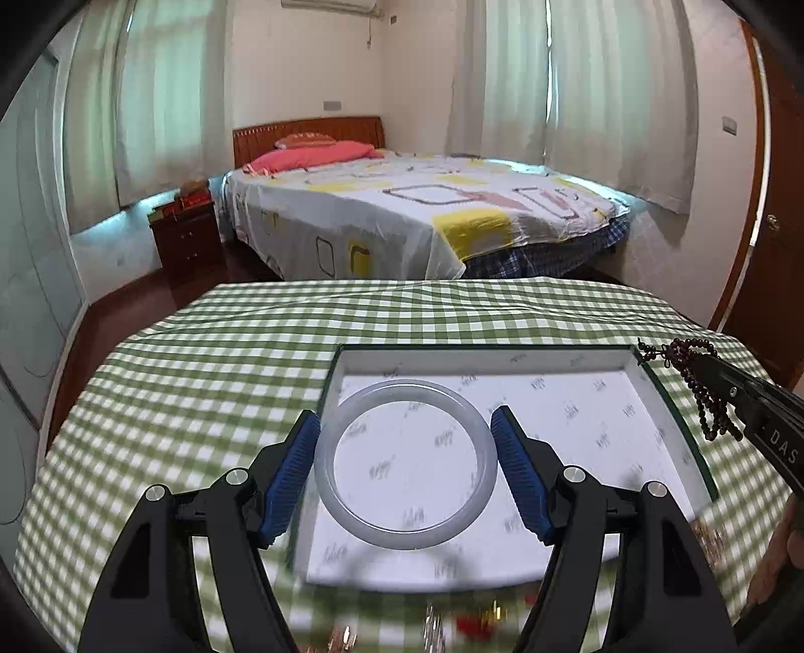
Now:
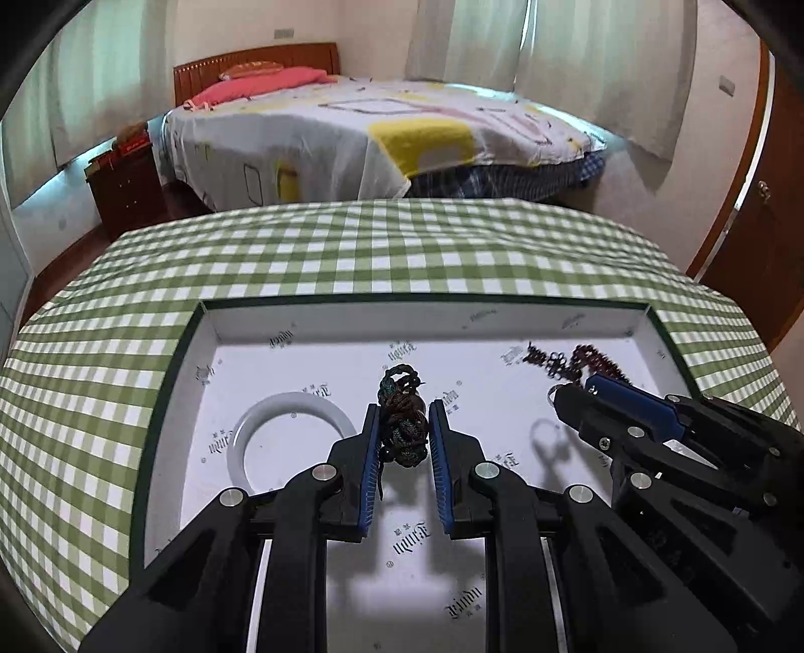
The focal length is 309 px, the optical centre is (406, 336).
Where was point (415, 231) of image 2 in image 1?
[472, 305]
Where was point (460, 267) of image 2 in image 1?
[505, 330]
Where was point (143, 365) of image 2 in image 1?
[283, 383]
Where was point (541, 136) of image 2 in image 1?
[569, 211]
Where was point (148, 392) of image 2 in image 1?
[291, 400]
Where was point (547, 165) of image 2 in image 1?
[575, 237]
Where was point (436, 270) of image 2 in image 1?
[489, 332]
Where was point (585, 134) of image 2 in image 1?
[609, 201]
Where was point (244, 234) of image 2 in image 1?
[348, 301]
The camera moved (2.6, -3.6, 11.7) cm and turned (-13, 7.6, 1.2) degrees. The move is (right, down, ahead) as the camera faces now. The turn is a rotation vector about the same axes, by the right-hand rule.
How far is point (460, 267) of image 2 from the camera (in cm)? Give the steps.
In image 1: (505, 330)
Lens distortion: small
With the camera's turn undone = (505, 330) rotated by (13, -7.6, -1.2) degrees = (463, 258)
Shift in y = 258 − 267 = -9 px, too small to triangulate
Depth ≈ 24.1 cm
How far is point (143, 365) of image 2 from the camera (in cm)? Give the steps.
In image 1: (283, 383)
Lens distortion: too large to triangulate
Depth ≈ 16.2 cm
